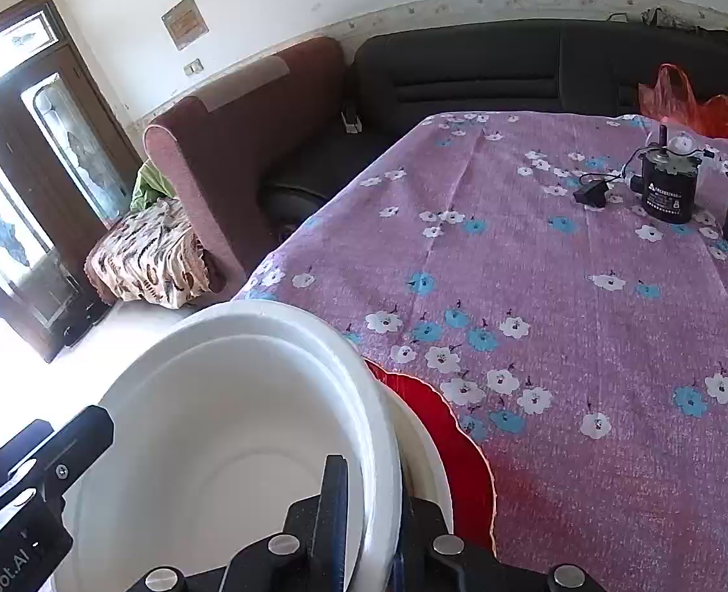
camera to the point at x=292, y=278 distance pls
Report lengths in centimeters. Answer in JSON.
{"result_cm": 35.9}
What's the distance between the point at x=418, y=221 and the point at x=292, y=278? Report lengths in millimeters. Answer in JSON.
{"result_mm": 135}
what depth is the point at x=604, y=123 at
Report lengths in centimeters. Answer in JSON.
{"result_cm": 46.9}
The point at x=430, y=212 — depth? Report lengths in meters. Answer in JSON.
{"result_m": 0.394}
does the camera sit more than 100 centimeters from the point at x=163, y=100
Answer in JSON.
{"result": true}
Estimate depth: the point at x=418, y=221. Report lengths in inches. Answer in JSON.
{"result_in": 15.3}
